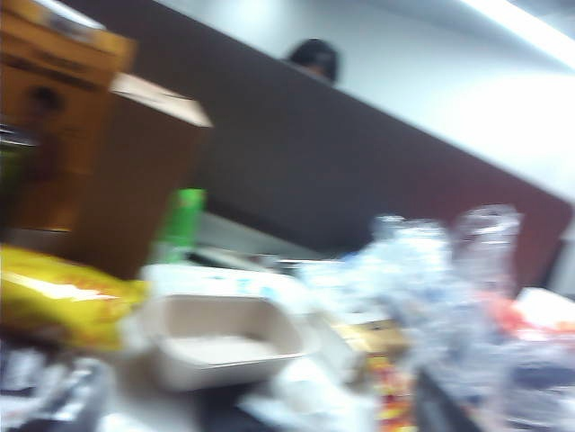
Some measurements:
Right now, the bowl at (225, 337) is 17.0 in from the gripper tips.
